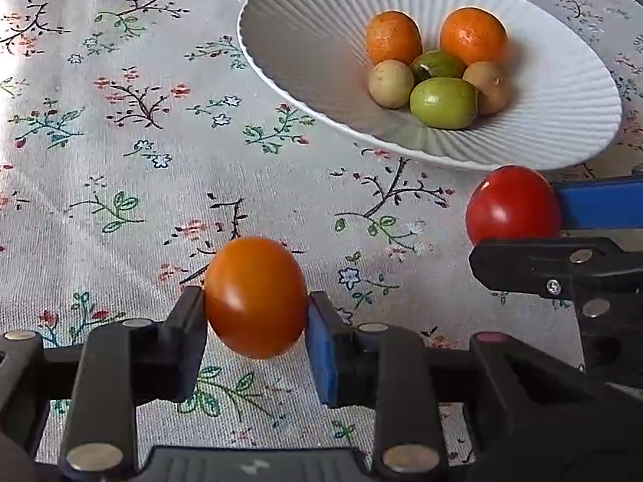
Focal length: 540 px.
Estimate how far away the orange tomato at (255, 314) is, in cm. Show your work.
Real size: about 3.5 cm
Edges: (255, 236), (255, 359)
Size in the image = 359 - 236 = 123 px
Depth = focal length * real size / size in the image = 540 * 3.5 / 123 = 15.4 cm
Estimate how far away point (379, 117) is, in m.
0.265
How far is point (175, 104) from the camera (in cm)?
28.4
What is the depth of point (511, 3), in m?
0.318
